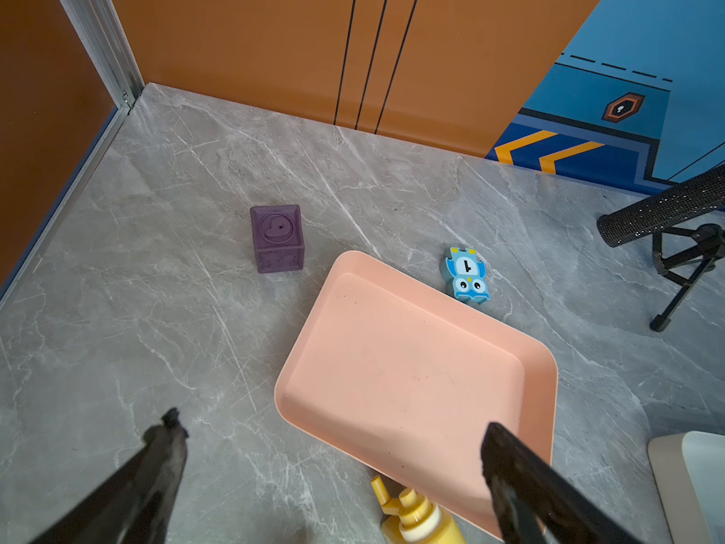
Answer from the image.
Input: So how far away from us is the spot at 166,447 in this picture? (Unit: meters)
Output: 0.078
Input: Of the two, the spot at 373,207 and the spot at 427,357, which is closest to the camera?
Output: spot at 427,357
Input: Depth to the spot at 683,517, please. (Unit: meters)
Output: 0.347
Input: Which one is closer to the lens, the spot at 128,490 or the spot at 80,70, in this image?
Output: spot at 128,490
